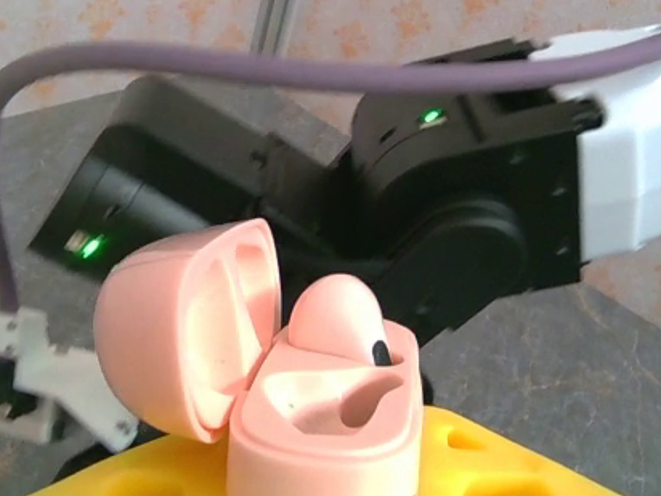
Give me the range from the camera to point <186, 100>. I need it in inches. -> around 7.9 inches
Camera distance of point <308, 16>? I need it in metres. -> around 0.871 metres
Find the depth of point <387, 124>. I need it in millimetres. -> around 198 millimetres
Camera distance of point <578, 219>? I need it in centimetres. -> around 18.2 centimetres
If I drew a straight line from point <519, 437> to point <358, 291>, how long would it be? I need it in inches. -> around 18.8 inches
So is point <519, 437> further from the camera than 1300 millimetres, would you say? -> no
